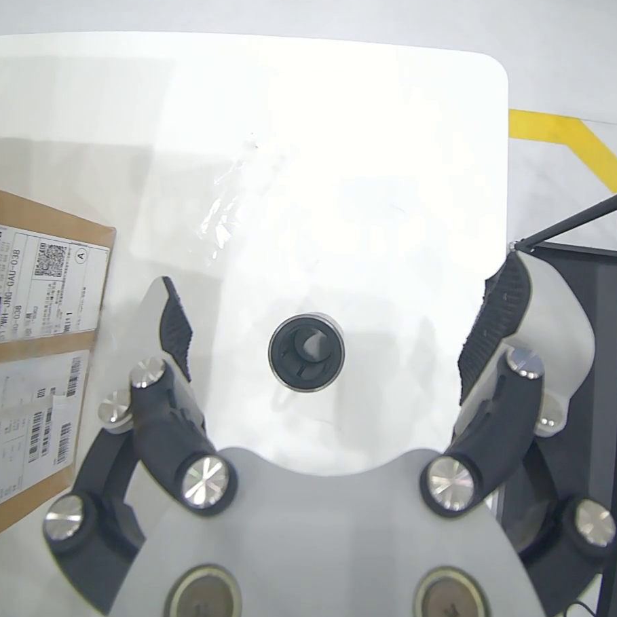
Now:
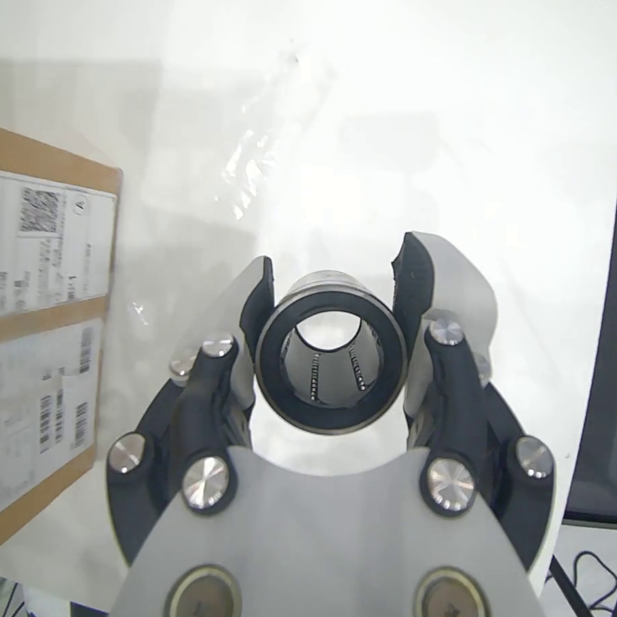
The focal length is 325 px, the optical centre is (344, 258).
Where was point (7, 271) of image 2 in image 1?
[22, 305]
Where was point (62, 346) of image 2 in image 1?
[56, 370]
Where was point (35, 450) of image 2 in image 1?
[25, 459]
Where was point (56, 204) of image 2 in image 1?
[63, 255]
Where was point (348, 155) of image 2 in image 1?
[295, 216]
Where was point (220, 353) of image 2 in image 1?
moved
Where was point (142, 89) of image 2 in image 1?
[136, 166]
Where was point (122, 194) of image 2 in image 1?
[114, 248]
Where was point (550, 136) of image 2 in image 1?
[450, 200]
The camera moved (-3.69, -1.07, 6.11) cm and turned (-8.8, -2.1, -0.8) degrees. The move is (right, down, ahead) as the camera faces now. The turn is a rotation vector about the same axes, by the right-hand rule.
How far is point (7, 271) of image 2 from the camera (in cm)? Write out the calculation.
Same point in image 1: (22, 305)
Lens distortion: too large to triangulate
Depth ≈ 16.3 cm
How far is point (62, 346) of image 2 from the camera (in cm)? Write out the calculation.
Same point in image 1: (56, 370)
Lens distortion: too large to triangulate
Depth ≈ 20.5 cm
